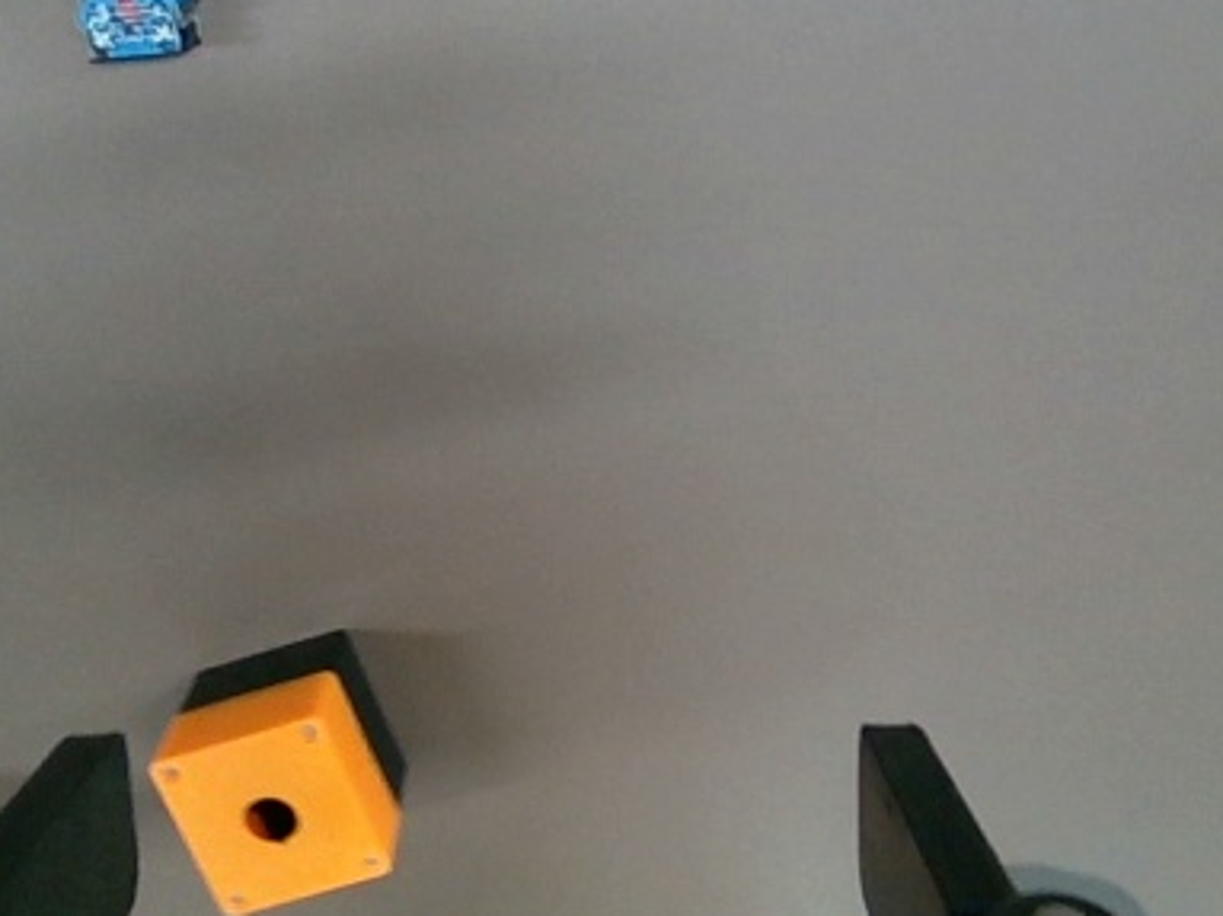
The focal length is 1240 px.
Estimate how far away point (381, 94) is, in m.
0.463
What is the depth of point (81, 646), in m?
0.531
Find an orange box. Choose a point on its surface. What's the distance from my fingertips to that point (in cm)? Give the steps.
Where the fingertips would meet: at (497, 751), depth ≈ 16.4 cm
Orange box: at (276, 767), depth ≈ 47.6 cm
Ahead = object depth − fingertip depth = 47.6 − 16.4 = 31.2 cm
Right of the fingertips ≈ -10.6 cm
Down from the fingertips ≈ 12.0 cm
Straight-line distance = √(ahead² + right² + down²) = √(31.2² + (-10.6)² + 12.0²) = 35.1 cm
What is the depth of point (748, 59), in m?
0.460
